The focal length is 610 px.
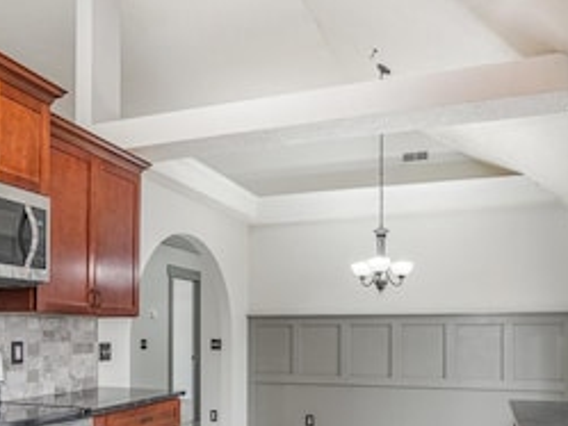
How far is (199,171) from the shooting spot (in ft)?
18.0

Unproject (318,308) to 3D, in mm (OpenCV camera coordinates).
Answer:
(363, 1054, 6361)

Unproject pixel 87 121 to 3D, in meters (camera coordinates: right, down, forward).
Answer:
(-1.15, -0.50, 3.68)

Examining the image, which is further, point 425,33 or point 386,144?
point 386,144

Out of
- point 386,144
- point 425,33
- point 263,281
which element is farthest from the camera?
point 263,281

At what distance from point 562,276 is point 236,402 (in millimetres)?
3412

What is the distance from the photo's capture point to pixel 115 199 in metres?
3.72

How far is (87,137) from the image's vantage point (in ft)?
11.4

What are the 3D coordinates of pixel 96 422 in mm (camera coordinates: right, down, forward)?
(-952, 1076, 2939)

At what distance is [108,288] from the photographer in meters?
3.59

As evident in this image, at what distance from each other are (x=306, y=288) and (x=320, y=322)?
405 millimetres

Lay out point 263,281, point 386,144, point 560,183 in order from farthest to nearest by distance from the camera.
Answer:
point 263,281
point 386,144
point 560,183

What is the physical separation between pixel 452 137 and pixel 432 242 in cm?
171

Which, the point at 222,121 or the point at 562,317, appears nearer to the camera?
the point at 222,121

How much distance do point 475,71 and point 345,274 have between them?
11.2 ft

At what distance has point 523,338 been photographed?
5.60 metres

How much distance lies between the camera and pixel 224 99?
16.5 ft

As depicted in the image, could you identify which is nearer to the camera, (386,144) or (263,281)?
(386,144)

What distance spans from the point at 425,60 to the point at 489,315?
2.80m

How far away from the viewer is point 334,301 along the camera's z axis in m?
6.32

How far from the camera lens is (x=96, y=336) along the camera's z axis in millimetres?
3878

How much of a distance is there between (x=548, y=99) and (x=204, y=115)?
1.87 metres

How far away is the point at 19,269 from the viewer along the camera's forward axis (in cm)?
283
